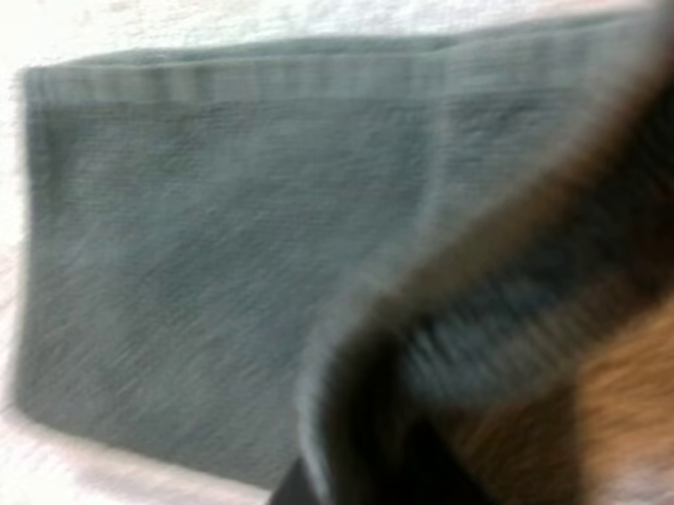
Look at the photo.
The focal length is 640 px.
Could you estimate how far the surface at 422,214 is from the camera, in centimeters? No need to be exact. 15 centimeters
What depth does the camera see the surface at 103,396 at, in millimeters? 250 millimeters
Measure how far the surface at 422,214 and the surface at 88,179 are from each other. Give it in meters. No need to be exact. 0.11 meters
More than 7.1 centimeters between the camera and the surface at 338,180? yes
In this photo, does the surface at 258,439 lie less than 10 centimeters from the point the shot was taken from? no
